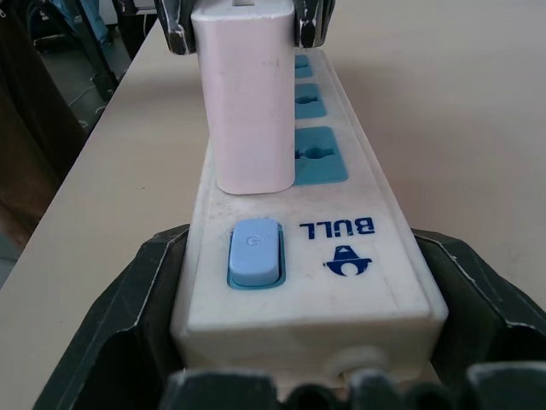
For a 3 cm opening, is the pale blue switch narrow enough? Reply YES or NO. YES
